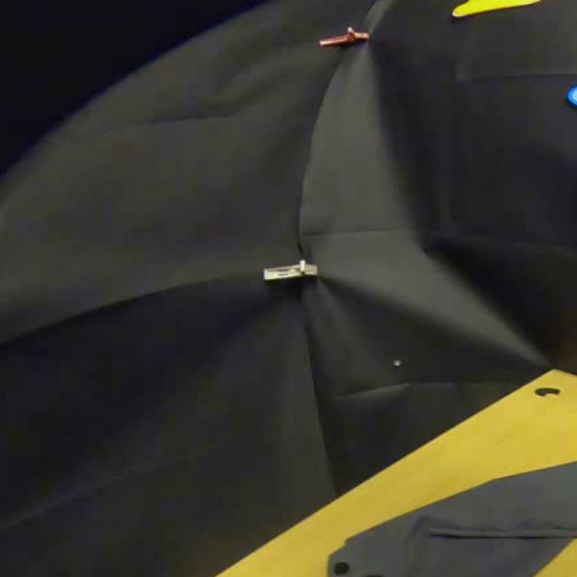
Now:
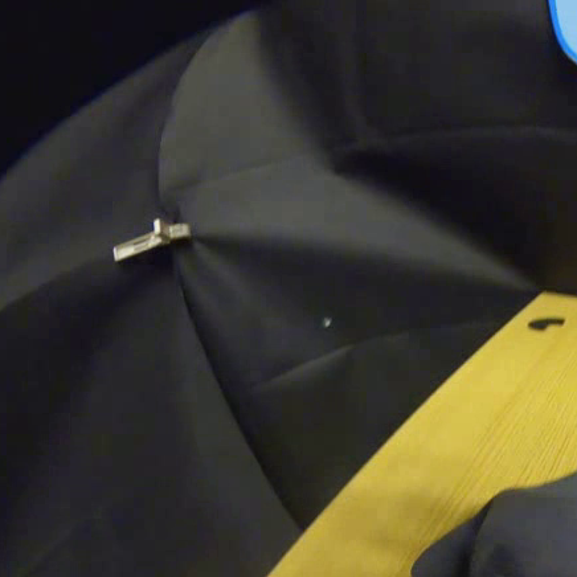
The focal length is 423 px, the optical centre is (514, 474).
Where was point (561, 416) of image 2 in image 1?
[532, 447]
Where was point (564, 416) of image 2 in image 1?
[534, 447]
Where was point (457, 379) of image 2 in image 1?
[476, 416]
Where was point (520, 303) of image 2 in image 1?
[534, 375]
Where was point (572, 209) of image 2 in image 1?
out of view
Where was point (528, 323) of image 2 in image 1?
[535, 390]
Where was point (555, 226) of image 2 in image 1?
[567, 322]
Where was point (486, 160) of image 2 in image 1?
[528, 268]
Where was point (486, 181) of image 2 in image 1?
[525, 283]
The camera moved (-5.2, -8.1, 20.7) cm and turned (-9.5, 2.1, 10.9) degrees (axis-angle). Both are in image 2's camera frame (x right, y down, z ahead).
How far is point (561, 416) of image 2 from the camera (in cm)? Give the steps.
Match in image 1: (532, 447)
Lens distortion: too large to triangulate
Estimated depth ~ 34.4 cm
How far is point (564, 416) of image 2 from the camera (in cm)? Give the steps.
Match in image 1: (534, 447)
Lens distortion: too large to triangulate
Estimated depth ~ 34.4 cm
